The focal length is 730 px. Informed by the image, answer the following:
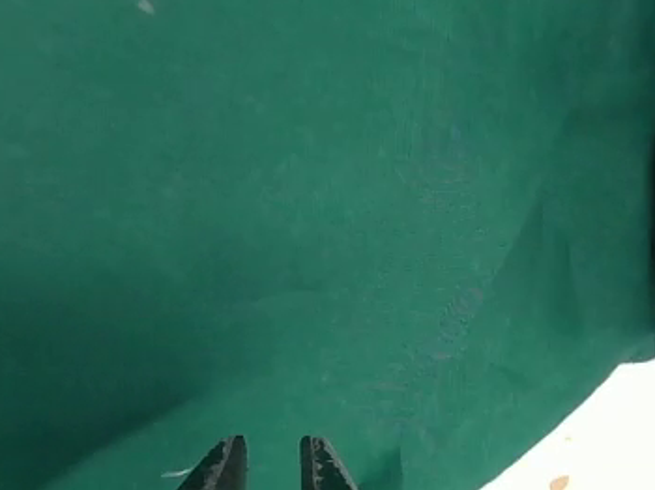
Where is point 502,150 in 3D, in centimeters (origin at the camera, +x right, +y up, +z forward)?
(4.7, 2.5, 20.2)

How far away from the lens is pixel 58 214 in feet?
0.43

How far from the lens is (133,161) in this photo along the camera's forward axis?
0.14 meters

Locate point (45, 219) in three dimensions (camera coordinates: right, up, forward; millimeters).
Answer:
(-50, 4, 129)

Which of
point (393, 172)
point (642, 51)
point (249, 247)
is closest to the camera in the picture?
point (249, 247)

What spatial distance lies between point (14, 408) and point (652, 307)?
226 millimetres

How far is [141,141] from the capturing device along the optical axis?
0.449ft

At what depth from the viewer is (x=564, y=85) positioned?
0.21 metres

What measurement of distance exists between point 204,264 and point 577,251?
137 mm

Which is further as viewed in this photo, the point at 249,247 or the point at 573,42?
the point at 573,42

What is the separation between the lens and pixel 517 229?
0.712 ft

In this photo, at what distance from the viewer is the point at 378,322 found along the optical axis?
0.19m

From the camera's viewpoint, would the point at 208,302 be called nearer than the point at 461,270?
Yes

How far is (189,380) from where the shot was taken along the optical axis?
15.9 cm

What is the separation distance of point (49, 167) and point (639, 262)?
0.21 metres

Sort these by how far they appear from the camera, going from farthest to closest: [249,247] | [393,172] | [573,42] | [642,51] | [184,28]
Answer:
1. [642,51]
2. [573,42]
3. [393,172]
4. [249,247]
5. [184,28]

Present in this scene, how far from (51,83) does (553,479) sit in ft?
1.09

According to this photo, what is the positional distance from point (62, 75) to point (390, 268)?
0.10 metres

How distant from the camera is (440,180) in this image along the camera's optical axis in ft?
0.62

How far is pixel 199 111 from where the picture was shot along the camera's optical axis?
0.14 meters

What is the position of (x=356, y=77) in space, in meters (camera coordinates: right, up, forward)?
(0.006, 0.036, 0.165)

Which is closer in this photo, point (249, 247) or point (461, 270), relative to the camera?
point (249, 247)

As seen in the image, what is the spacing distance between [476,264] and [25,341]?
12.5cm
